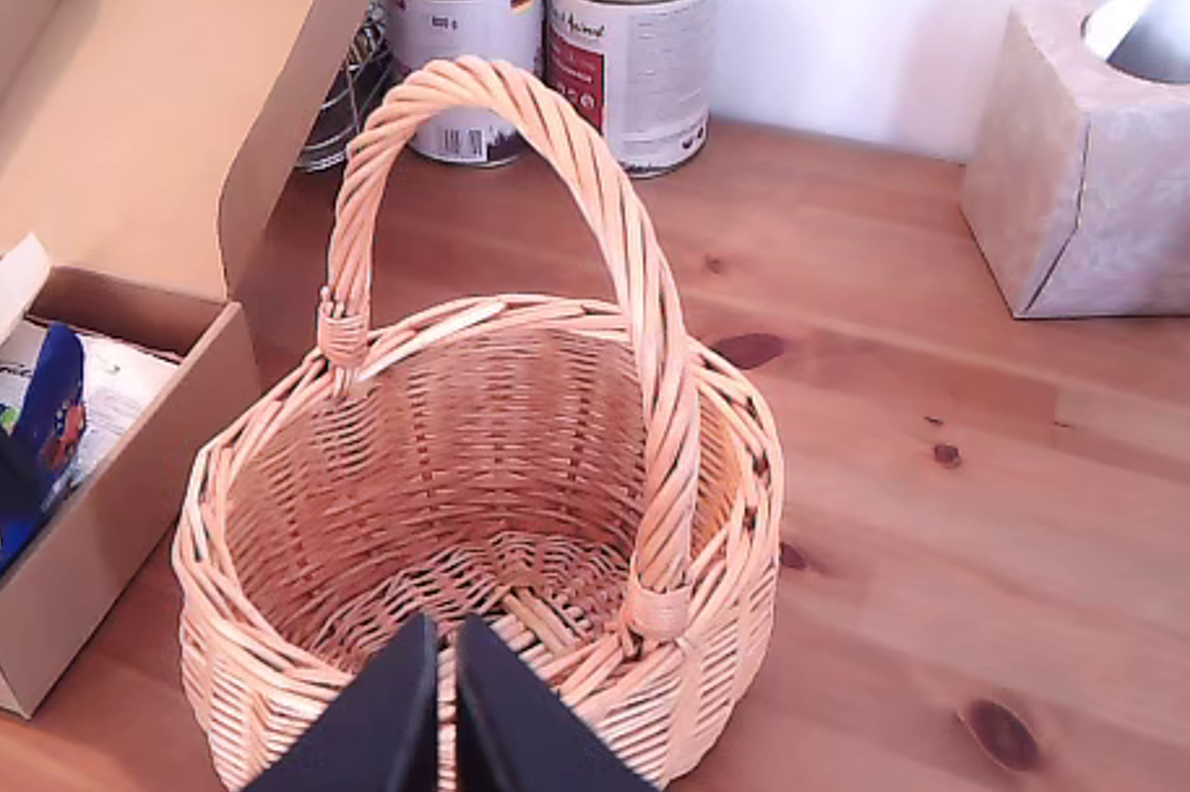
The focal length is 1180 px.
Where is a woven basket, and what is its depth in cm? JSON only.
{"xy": [490, 478], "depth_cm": 51.7}
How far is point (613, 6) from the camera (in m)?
0.664
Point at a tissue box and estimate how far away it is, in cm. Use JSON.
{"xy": [1100, 165], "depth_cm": 55.3}
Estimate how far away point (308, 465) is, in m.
0.461
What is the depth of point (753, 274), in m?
0.662
